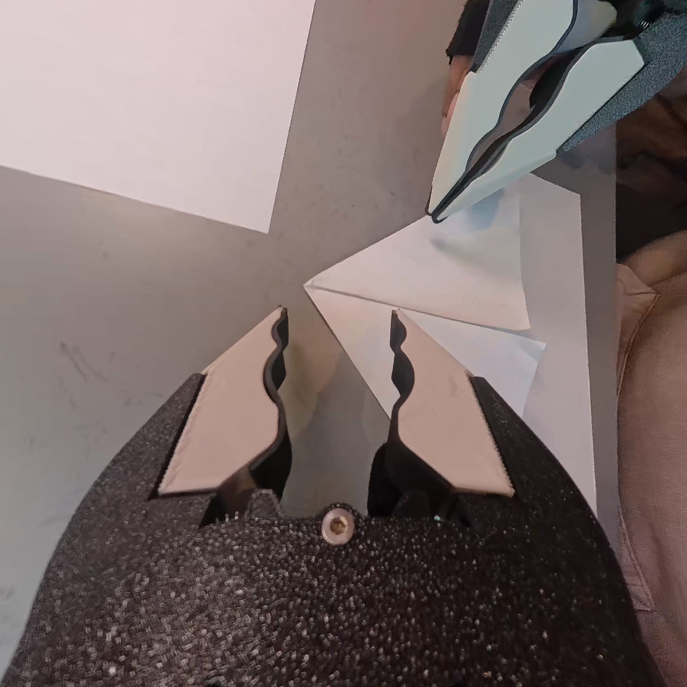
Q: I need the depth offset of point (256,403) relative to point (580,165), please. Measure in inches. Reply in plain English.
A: Estimated -6.9 in.
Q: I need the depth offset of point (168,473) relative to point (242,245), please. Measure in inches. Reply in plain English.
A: Estimated -4.0 in.
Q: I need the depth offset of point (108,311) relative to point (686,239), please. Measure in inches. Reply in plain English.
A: Estimated -5.2 in.
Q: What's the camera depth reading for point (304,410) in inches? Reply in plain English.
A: 6.2 in or so.
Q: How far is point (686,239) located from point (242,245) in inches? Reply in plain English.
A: The distance is about 15.9 in.
